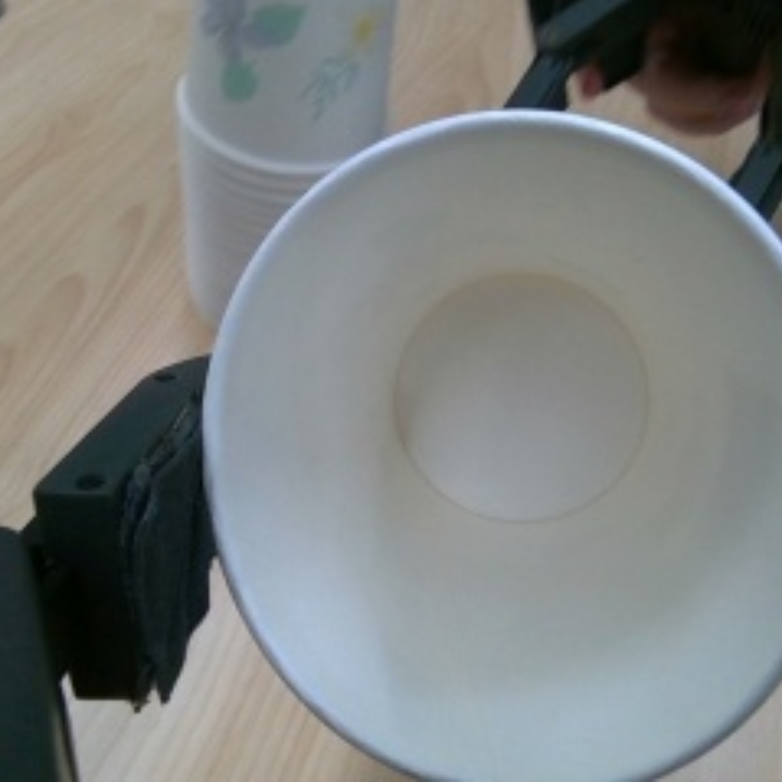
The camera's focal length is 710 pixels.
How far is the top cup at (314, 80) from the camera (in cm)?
21.8
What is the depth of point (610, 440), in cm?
12.1
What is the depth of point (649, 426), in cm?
11.6
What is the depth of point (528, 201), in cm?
9.4
